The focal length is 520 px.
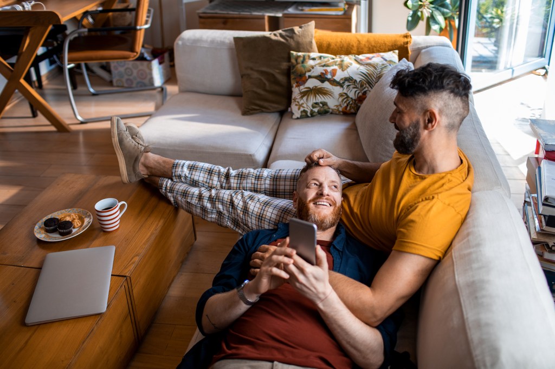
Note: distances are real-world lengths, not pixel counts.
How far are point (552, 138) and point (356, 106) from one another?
1.15 m

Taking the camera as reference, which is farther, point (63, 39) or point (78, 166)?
point (63, 39)

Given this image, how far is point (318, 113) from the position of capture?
2.84 metres

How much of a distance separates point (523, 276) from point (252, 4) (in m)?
3.66

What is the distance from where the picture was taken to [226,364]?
4.40ft

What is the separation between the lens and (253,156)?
2.57 meters

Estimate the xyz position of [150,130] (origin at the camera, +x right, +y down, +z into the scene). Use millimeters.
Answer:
(-670, -286, 2750)

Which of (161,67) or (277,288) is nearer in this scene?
(277,288)

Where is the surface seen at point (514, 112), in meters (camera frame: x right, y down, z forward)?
(1.72, -0.52, 3.78)

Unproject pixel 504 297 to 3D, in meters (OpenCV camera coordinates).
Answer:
(0.50, 0.25, 1.14)

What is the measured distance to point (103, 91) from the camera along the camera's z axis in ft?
14.1

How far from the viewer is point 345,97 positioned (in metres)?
2.76

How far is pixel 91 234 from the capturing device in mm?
1939

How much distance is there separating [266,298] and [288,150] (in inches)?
46.7

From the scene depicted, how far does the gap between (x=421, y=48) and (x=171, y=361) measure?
208cm

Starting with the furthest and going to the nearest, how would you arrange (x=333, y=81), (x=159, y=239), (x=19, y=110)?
1. (x=19, y=110)
2. (x=333, y=81)
3. (x=159, y=239)

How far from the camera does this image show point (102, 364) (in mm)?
1634

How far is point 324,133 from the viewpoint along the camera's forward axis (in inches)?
104

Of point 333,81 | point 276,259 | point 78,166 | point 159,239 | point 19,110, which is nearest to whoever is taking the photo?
point 276,259

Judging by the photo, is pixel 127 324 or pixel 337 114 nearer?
pixel 127 324

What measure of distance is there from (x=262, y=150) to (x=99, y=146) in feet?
4.60

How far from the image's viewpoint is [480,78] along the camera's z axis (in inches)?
169

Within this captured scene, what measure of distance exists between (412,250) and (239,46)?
190 centimetres
